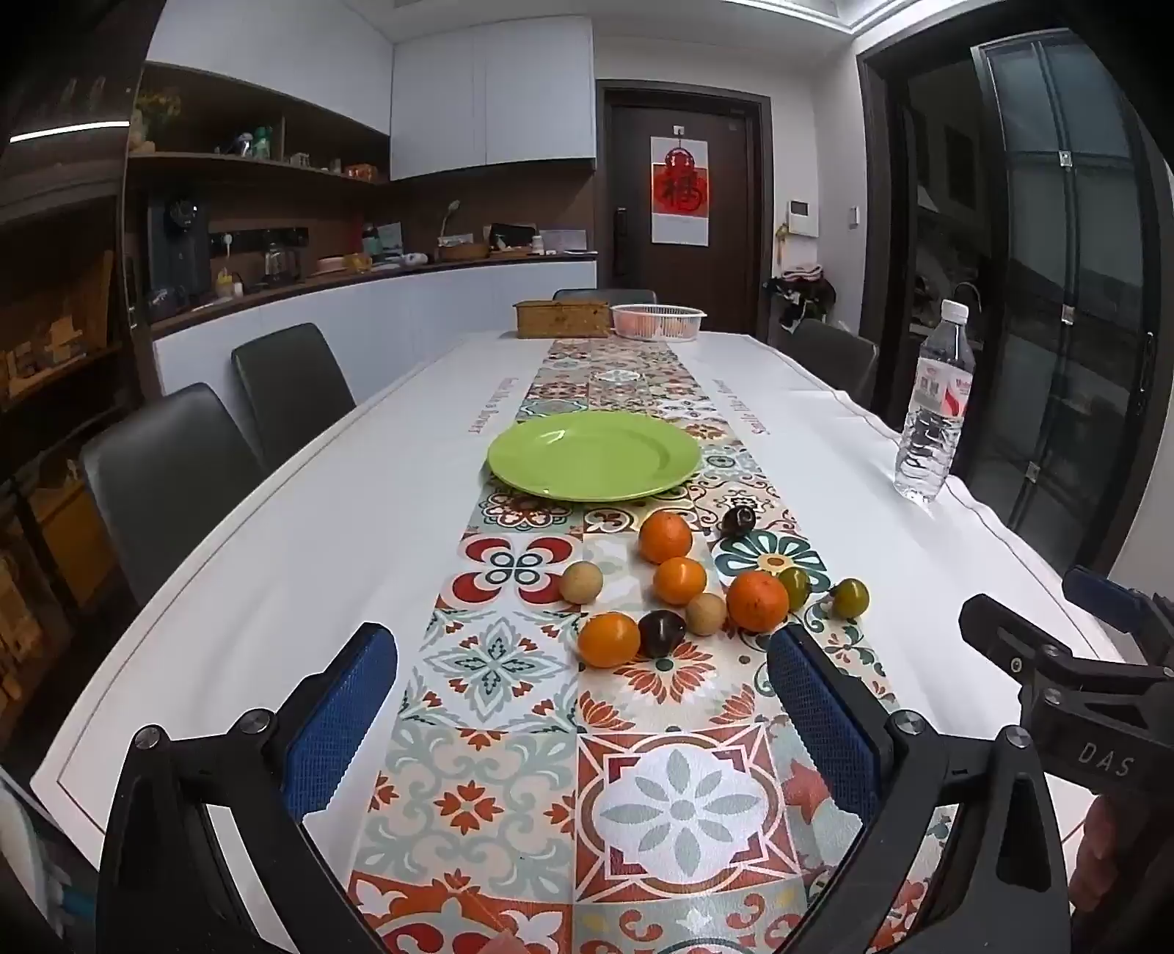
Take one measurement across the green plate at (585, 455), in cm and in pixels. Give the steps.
True size ≈ 21.5 cm
Edge pixels: (488, 456), (699, 456)
Size in pixels = 699 - 488 = 211 px
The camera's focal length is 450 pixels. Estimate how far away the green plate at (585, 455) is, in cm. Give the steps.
Depth = focal length × true size / size in pixels = 450 × 21.5 / 211 = 45.9 cm
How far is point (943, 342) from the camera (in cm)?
32.9
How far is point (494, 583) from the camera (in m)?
0.315
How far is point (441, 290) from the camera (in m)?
1.966
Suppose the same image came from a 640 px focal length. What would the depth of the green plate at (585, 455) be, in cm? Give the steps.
Depth = focal length × true size / size in pixels = 640 × 21.5 / 211 = 65.2 cm
